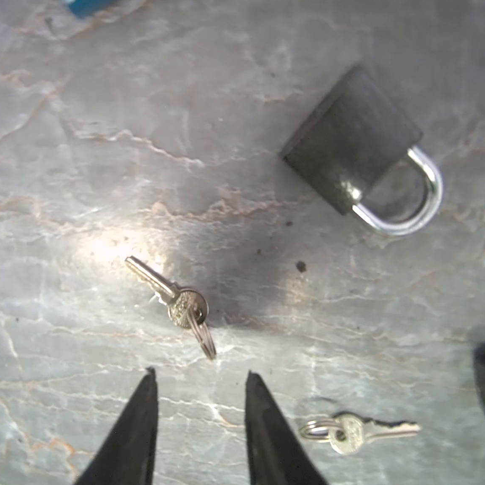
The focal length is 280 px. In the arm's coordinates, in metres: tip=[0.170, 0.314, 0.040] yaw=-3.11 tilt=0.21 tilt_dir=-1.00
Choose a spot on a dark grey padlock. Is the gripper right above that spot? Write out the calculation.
Dark grey padlock: pixel (357, 146)
Spot straight below the gripper: (205, 332)
Offset right in the image: about 0.046 m
Offset up in the image: about 0.074 m
Image right, in the arm's axes = (cos(yaw), sin(yaw)) = (cos(-3.11), sin(-3.11)) = (-1.000, -0.032)
Image up, in the arm's axes = (-sin(yaw), cos(yaw)) = (0.032, -1.000)
Move = offset right * image right + offset up * image up = 0.046 * (-1.000, -0.032) + 0.074 * (0.032, -1.000) = (-0.044, -0.075) m
Goal = tip + move = (0.170, 0.314) + (-0.044, -0.075) = (0.126, 0.239) m
Length of the move = sqrt((-0.044)^2 + (-0.075)^2) = 0.087 m
Lined up (within 0.02 m)? 0.087 >= 0.02, so no
